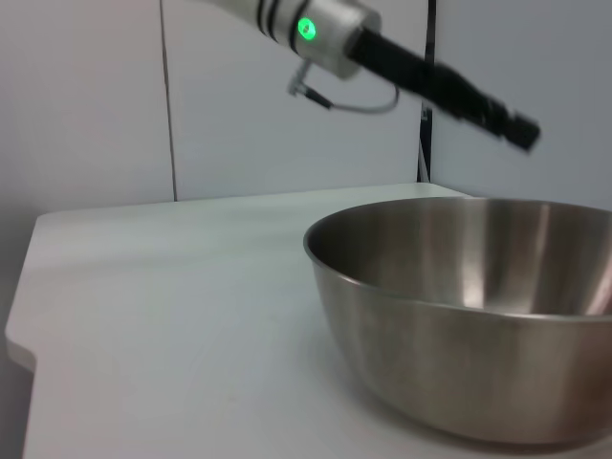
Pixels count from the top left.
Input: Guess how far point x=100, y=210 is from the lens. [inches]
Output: 34 inches
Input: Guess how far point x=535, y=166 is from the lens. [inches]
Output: 30 inches
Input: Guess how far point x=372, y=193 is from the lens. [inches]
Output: 37 inches
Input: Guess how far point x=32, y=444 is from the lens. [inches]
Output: 14 inches
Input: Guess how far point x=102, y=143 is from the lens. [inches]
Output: 33 inches
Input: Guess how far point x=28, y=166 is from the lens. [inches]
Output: 32 inches
